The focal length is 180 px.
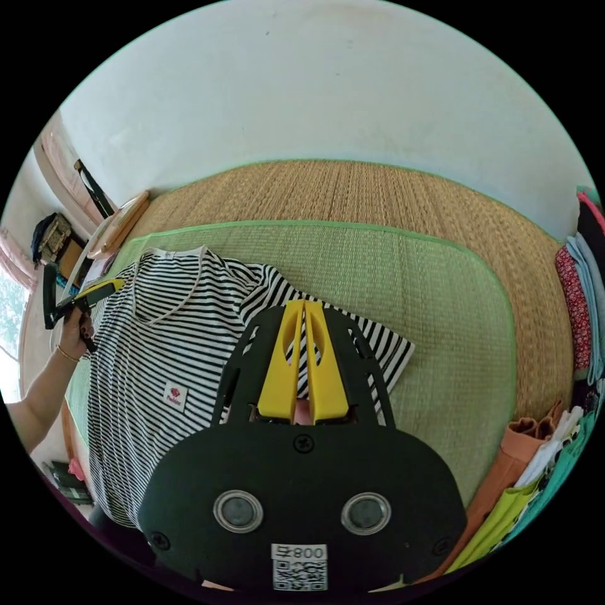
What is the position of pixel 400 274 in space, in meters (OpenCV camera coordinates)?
(0.150, -0.052, 0.250)

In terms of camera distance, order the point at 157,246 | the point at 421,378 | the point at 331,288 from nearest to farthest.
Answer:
the point at 421,378
the point at 331,288
the point at 157,246

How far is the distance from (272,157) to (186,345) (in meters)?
0.603

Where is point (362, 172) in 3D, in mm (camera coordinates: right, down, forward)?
(155, -361, 380)

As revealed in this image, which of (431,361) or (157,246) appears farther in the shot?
(157,246)

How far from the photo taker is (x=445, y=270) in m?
0.241

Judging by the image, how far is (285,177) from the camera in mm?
408

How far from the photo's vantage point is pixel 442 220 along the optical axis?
11.34 inches

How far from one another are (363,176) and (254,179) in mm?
308

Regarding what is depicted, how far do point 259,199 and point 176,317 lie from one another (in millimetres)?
332

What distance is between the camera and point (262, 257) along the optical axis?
0.308 metres

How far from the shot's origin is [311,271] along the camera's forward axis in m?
0.278

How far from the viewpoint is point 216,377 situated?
22.7 centimetres

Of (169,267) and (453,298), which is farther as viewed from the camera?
(169,267)

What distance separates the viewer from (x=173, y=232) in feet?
1.346

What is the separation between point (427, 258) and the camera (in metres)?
0.256

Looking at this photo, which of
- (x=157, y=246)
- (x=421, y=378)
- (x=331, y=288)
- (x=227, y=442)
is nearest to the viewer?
(x=227, y=442)

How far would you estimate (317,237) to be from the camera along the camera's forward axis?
11.97 inches

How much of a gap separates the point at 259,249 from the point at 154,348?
0.936ft

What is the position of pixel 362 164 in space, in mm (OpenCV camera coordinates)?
(170, -419, 401)

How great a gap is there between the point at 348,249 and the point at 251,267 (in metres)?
0.170

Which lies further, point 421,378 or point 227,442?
point 421,378

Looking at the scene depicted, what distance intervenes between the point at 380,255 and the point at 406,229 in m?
0.099
